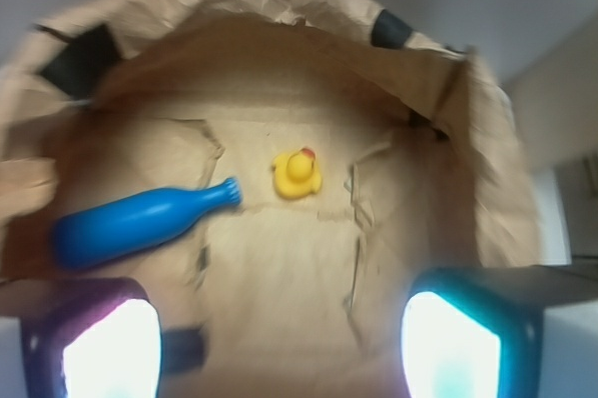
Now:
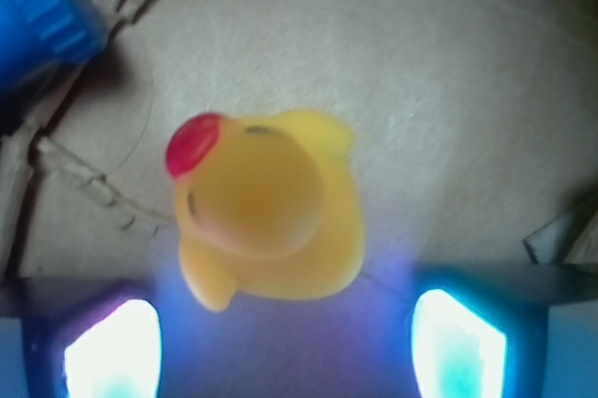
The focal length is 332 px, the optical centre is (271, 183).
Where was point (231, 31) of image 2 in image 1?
[247, 152]
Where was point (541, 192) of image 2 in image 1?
[343, 170]
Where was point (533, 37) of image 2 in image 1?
[327, 130]
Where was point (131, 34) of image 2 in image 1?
[219, 160]
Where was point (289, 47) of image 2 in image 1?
[263, 152]
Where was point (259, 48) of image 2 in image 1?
[255, 155]
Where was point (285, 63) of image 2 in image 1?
[264, 157]
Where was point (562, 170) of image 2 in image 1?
[347, 162]
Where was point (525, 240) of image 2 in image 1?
[343, 184]
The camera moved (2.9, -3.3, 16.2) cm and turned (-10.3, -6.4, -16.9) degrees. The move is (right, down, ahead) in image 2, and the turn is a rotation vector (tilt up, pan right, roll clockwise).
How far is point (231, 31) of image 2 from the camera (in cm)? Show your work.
Match in image 1: (247, 152)
Lens distortion: small
Without the rotation = (247, 152) rotated by (10.3, 6.4, 16.9) degrees = (303, 91)
Parallax in x = 303 - 231 = 72 px
Pixels from centre = 303 - 271 = 32 px
Depth = (focal length * move right - pixels from centre * move ahead) / parallax = (332 * 2.9 - 32 * 16.2) / 72 = (962.8 - 518.4) / 72 = 444.4 / 72 = 6.2 cm
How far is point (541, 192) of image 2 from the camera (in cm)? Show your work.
Match in image 1: (343, 170)
Lens distortion: too large to triangulate
Estimated depth ≈ 6.3 cm
